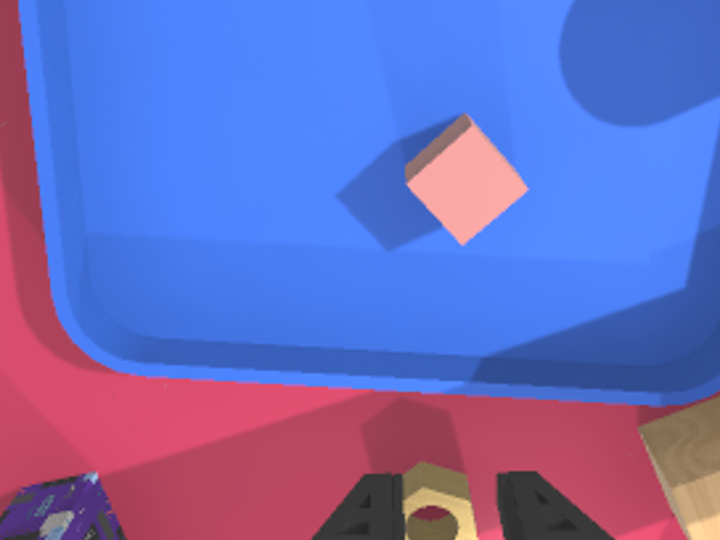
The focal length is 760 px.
Checking the tray located at (356, 43) against the nut located at (440, 530), the one with less depth is the tray.
The photo places point (289, 64) at a depth of 29.2 centimeters.
Between point (408, 496) and the cube located at (464, 178), the one that comes first in depth is the cube located at (464, 178).
Measured in 3D, the distance from point (671, 480) to the nut located at (440, 530) is 10.9 centimeters.
From the lens, point (525, 17) is about 28.2 centimeters away.
